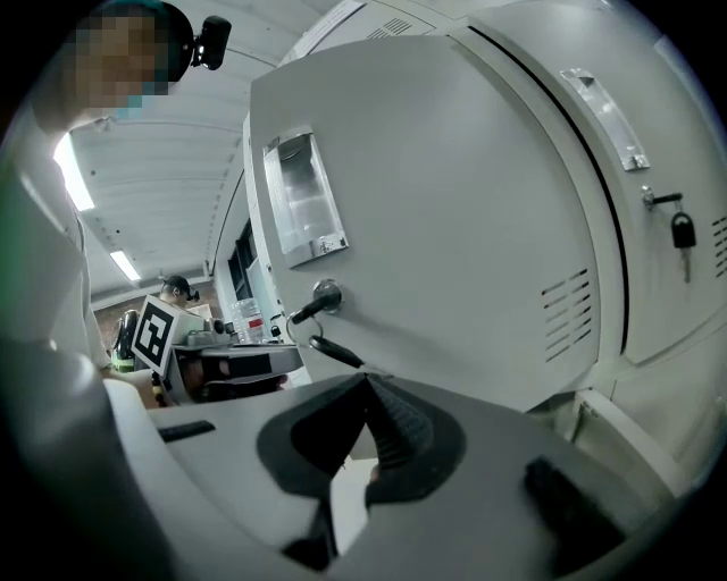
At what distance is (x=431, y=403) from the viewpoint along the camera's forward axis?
63mm

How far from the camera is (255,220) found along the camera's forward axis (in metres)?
0.411

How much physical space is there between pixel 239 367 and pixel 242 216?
2.840m

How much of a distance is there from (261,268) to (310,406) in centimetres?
45.4

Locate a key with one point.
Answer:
(320,299)

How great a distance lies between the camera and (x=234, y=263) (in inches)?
118.93

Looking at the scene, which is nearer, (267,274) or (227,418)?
(227,418)

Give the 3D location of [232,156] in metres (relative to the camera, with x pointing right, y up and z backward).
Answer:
(-1.511, 1.511, -1.361)

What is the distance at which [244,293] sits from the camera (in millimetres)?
2827

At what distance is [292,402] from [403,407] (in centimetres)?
5.0

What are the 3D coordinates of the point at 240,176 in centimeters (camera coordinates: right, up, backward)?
(-142.8, 128.5, -149.5)

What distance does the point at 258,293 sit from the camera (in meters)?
2.351

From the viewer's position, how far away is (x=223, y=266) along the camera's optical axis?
118.03 inches

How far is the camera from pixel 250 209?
1.390ft

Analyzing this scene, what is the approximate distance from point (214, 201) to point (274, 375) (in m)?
3.017

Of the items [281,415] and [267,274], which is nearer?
[281,415]

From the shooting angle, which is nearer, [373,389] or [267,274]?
[373,389]

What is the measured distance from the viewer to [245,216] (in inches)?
84.24
